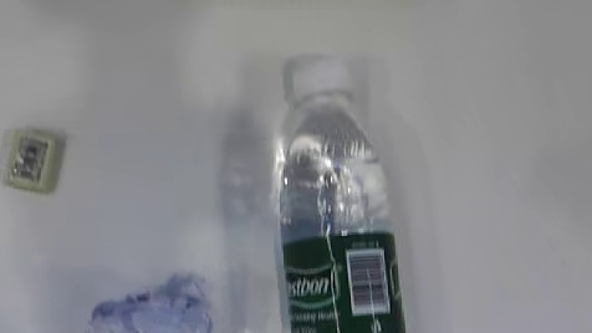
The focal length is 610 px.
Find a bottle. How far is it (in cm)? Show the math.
Pixel: (341, 283)
Opposite edges: (280, 235), (389, 222)
Apparent size = sqrt((389 - 280)^2 + (235 - 222)^2) = 110 px
Real size ≈ 5.7 cm
Depth = focal length * real size / apparent size = 610 * 5.7 / 110 = 31.6 cm
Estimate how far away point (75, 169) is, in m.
0.362
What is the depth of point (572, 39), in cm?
37.7
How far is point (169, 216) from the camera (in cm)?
36.1
